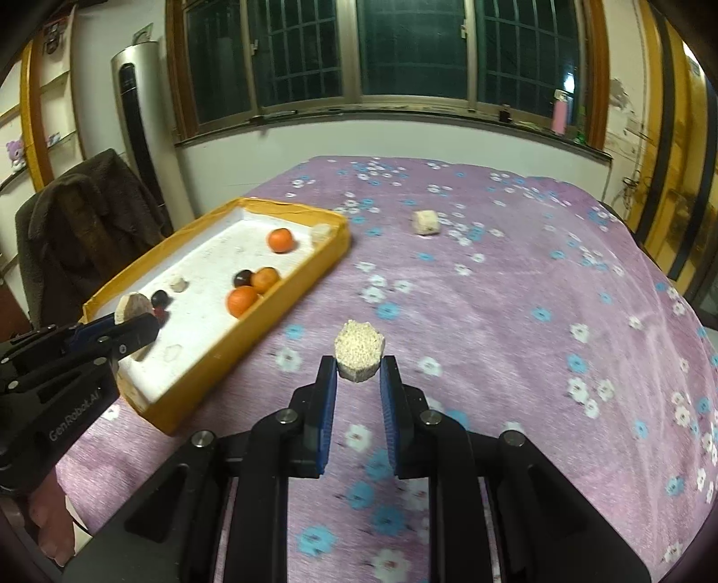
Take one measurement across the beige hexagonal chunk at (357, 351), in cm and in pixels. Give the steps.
True size ~ 2.8 cm
Edge pixels: (351, 381), (364, 322)
Size in the image = sqrt((364 - 351)**2 + (381 - 322)**2) = 60 px
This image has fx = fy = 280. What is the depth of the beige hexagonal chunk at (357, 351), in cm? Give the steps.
Distance = focal length * true size / size in the image = 280 * 2.8 / 60 = 13.1 cm
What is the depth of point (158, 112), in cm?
112.4
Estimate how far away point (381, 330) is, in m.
0.241
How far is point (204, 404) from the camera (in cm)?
18.8
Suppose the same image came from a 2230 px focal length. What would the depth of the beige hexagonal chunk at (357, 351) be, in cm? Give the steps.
Distance = focal length * true size / size in the image = 2230 * 2.8 / 60 = 104.1 cm
